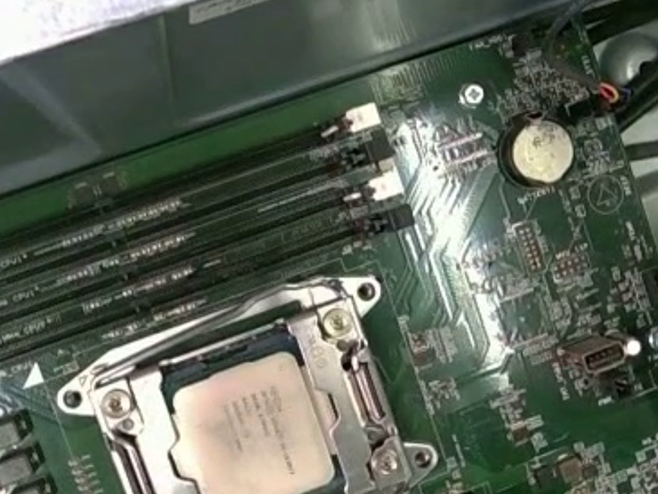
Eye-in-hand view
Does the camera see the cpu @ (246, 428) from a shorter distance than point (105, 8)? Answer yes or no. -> No
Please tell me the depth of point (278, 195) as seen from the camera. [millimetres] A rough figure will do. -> Approx. 217 mm
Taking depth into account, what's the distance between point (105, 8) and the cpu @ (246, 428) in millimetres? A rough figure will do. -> Approx. 165 mm
